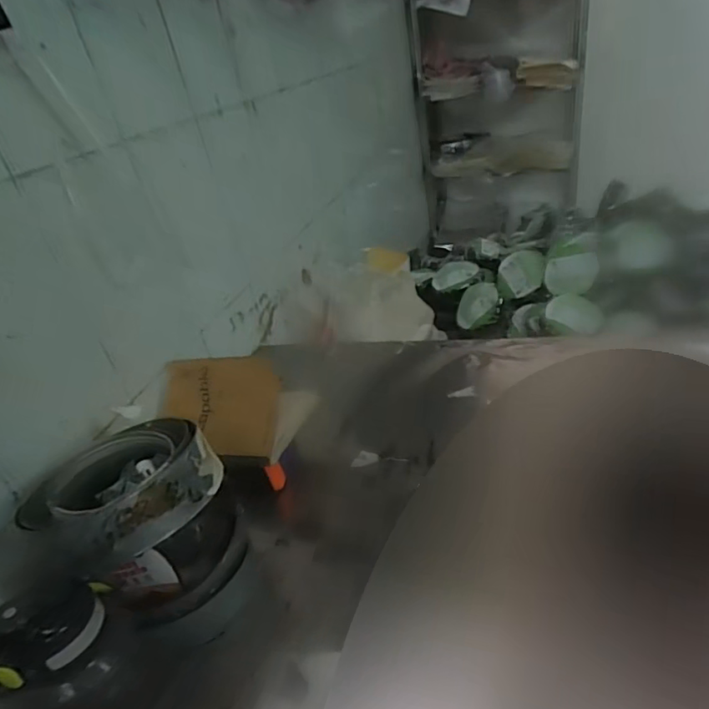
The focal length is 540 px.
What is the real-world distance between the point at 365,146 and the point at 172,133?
41.79 inches

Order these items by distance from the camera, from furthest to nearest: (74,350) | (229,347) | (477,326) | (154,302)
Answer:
(477,326) → (229,347) → (154,302) → (74,350)

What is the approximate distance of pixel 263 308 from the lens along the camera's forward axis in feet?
3.912

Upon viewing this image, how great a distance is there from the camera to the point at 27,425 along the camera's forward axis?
2.079ft

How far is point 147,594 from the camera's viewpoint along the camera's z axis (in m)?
0.572

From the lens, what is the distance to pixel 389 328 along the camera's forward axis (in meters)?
1.265

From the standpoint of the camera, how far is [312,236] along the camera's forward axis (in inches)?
58.35

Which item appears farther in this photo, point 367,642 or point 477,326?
point 477,326

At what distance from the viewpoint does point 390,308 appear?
1.299 meters

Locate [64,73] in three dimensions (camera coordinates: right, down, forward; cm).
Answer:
(-34.2, -33.5, 74.2)

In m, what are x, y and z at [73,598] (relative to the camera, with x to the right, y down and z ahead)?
(-0.216, 0.193, 0.444)

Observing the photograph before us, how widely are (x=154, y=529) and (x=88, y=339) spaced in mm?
340

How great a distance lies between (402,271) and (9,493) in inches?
41.25

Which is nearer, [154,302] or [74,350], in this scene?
[74,350]

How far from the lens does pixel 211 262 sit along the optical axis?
102.8cm

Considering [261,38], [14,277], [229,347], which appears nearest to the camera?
[14,277]

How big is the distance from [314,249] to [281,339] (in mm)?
338

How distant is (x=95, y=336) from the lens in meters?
0.785

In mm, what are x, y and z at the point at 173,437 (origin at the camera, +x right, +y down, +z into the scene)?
(-180, 88, 581)

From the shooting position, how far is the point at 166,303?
918mm

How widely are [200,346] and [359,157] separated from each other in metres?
1.157

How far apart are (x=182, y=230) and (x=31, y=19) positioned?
31.9 cm

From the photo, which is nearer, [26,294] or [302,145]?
[26,294]
